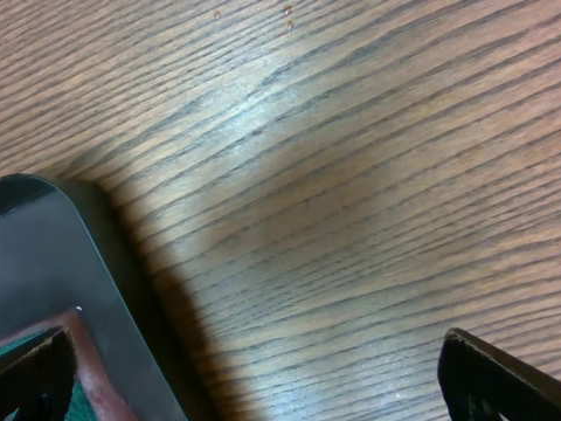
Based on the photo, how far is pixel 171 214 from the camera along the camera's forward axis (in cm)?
19.1

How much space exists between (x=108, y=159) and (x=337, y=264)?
5.04 inches

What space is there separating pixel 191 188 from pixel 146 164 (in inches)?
1.00

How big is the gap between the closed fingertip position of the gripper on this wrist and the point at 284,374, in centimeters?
12.7

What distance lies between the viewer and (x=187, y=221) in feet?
0.630

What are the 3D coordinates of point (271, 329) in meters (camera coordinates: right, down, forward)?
(-0.005, 0.064, 0.203)

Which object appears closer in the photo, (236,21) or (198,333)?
(236,21)

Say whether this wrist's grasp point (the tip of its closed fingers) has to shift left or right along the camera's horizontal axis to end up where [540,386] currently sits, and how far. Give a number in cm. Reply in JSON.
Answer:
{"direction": "right", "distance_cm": 5.0}

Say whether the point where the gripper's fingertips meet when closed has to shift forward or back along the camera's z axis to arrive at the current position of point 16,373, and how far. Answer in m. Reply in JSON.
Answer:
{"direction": "back", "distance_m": 0.024}

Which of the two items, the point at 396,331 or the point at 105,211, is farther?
the point at 396,331

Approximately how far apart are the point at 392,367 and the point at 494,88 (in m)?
0.148

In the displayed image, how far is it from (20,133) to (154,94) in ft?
0.242

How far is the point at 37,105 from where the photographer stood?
0.594ft

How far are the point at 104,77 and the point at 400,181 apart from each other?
0.499 feet

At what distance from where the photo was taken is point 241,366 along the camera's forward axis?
208 millimetres

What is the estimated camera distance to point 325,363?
20.7 cm

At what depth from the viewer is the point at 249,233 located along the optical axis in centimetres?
19.3

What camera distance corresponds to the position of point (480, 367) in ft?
0.259

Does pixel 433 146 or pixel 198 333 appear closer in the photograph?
pixel 433 146

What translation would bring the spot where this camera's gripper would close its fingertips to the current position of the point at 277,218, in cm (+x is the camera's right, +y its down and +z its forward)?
(0.5, -3.1, 9.6)

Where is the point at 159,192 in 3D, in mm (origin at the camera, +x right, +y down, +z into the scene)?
(-62, -9, 189)

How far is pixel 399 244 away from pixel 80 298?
170mm

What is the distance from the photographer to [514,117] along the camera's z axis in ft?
0.592

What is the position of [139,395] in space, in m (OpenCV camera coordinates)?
(-0.080, 0.105, 0.209)

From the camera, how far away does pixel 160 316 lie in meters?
0.195
